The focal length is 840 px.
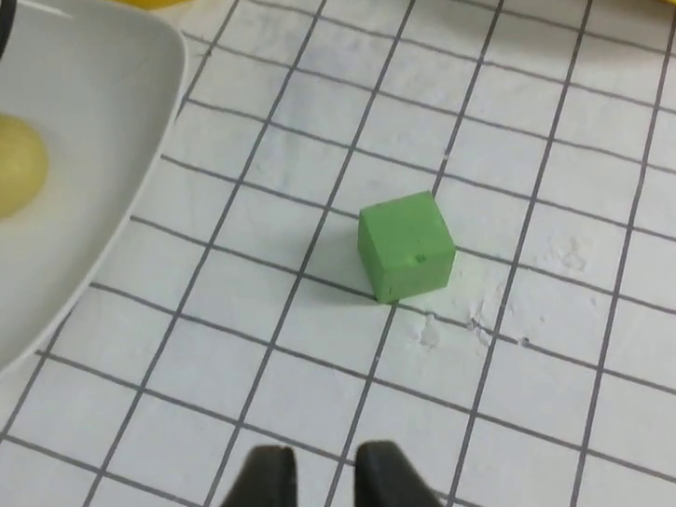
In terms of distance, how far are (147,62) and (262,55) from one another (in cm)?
6.5

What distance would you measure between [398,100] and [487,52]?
0.061 meters

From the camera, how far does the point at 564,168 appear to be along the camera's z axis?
445 millimetres

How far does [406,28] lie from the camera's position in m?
0.492

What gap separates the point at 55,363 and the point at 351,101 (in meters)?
0.208

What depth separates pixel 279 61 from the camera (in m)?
0.476

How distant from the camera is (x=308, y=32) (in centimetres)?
48.8

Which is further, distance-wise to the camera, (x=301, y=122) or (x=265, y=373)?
(x=301, y=122)

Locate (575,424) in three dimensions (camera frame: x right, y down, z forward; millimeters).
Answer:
(103, 75, 374)

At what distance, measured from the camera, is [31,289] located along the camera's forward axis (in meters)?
0.390

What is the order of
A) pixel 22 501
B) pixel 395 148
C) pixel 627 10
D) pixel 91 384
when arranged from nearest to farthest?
1. pixel 22 501
2. pixel 91 384
3. pixel 395 148
4. pixel 627 10

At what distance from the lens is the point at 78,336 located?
0.385 metres

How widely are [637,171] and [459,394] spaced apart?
0.520 feet

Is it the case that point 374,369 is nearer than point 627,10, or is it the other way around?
point 374,369

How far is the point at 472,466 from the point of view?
0.362m

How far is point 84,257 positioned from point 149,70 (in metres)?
0.115

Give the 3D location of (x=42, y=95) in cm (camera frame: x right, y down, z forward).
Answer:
(-15.8, -8.4, 44.7)

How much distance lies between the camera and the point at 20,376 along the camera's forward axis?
0.375 m

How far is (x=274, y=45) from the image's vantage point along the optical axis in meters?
0.482

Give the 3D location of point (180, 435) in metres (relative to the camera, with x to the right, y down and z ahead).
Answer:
(-0.069, 0.080, 0.364)

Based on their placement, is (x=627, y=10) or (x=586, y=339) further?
(x=627, y=10)

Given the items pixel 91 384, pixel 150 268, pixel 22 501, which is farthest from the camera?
pixel 150 268

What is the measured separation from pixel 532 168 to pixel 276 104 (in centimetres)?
13.9
